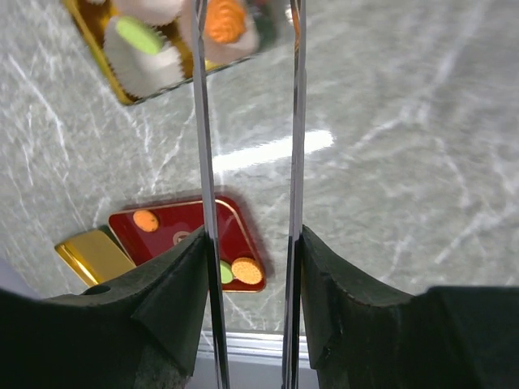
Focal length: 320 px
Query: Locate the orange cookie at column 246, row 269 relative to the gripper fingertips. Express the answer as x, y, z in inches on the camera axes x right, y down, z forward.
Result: (-0.9, 3.7, 12.4)
